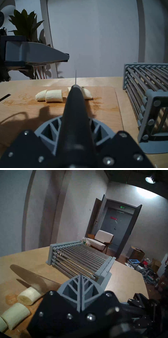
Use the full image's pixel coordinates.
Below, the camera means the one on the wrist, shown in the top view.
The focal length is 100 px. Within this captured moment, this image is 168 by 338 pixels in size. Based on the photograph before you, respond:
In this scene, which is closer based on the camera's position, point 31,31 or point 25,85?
point 25,85

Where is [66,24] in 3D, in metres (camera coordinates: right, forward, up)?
(-0.263, 1.440, 0.933)

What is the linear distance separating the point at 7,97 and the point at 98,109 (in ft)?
1.080

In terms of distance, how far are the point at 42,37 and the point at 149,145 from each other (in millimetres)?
1655

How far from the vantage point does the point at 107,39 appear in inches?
49.77

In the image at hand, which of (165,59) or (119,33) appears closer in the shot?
(119,33)

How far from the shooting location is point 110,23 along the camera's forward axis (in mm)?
1183

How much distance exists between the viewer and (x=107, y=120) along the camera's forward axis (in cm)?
17.9

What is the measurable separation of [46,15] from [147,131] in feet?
5.998

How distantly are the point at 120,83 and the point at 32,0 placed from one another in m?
1.756

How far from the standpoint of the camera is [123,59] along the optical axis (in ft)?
4.302

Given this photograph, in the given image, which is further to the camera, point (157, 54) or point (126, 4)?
point (157, 54)

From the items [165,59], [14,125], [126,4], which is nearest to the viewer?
[14,125]

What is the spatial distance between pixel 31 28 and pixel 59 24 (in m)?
0.462

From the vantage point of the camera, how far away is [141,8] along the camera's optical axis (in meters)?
1.180

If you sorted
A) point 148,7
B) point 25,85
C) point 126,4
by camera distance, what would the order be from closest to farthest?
point 25,85 < point 126,4 < point 148,7

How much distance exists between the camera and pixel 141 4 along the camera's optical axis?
1.161 meters

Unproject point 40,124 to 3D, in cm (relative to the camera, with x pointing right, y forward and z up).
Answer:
(-8.7, 17.8, -8.2)

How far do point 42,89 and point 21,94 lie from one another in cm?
7.8

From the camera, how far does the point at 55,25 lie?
57.96 inches

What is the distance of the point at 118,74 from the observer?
1.399 meters

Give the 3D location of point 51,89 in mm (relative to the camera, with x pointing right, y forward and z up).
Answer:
(-120, 343, -20)

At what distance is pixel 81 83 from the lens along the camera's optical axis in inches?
16.96
